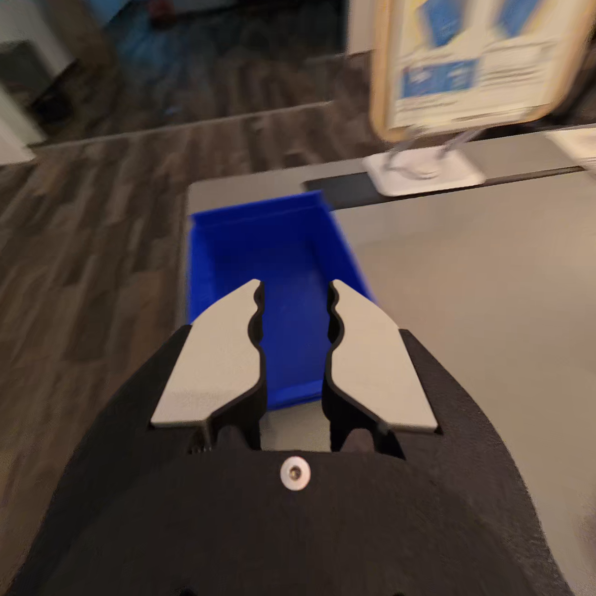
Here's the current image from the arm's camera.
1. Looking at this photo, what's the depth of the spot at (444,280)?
around 42.3 centimeters
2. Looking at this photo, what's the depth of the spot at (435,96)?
around 40.5 centimeters
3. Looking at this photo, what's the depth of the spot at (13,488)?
around 90.9 centimeters
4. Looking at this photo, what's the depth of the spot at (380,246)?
around 47.0 centimeters
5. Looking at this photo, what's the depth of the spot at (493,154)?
around 60.9 centimeters
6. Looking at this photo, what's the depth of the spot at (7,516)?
around 86.7 centimeters
